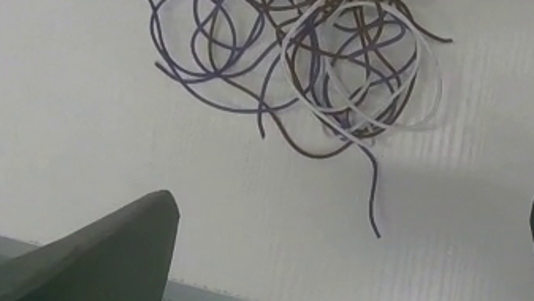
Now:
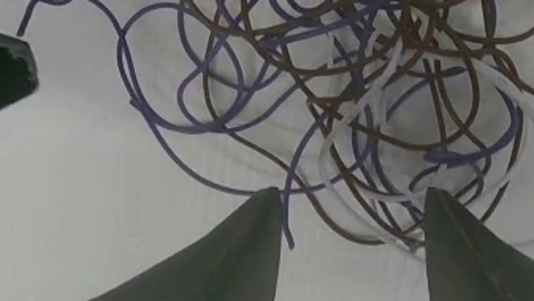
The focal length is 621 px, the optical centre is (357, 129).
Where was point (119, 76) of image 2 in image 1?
[151, 40]
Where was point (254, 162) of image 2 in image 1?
[241, 97]
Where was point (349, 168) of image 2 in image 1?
[305, 91]
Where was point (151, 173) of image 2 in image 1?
[167, 108]
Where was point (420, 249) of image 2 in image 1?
[355, 154]
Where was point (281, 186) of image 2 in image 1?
[259, 112]
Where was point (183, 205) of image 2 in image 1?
[188, 130]
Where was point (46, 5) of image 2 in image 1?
out of view
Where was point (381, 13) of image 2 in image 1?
out of view
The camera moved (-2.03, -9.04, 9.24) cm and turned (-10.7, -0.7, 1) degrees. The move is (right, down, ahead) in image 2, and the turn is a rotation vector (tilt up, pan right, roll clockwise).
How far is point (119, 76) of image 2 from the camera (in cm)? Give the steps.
In image 1: (151, 40)
Lens distortion: small
With the camera's turn undone = (151, 40) rotated by (10.7, 0.7, -1) degrees = (148, -79)
Parallax in y = -79 - 76 = -155 px
Pixels from centre = -79 - 129 = -208 px
Depth = (focal length × move down - pixels from centre × move ahead) / parallax = (621 × (-9.04) - (-208) × 9.24) / (-155) = (-5613.84 - (-1921.92)) / (-155) = -3691.92 / (-155) = 23.8 cm
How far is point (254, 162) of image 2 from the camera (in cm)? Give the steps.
In image 1: (241, 97)
Lens distortion: small
With the camera's turn undone = (241, 97) rotated by (10.7, 0.7, -1) degrees = (244, -20)
Parallax in y = -20 - 162 = -182 px
Pixels from centre = -20 - 129 = -149 px
Depth = (focal length × move down - pixels from centre × move ahead) / parallax = (621 × (-9.04) - (-149) × 9.24) / (-182) = (-5613.84 - (-1376.76)) / (-182) = -4237.08 / (-182) = 23.3 cm
